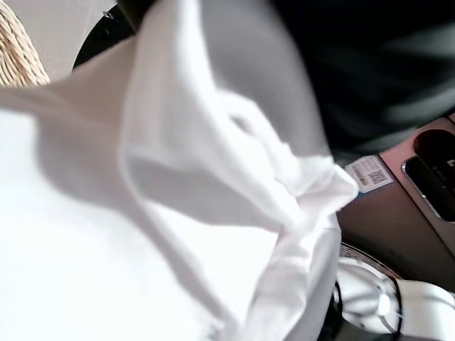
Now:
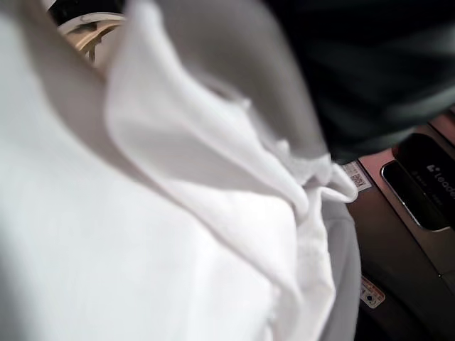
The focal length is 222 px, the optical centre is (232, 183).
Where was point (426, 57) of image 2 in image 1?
on the gripper
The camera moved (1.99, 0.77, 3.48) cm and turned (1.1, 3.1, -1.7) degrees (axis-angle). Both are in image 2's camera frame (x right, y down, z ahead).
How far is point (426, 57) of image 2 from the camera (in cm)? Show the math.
In image 1: it moves with the camera, so can't triangulate
Depth by eye ≈ 6.0 cm
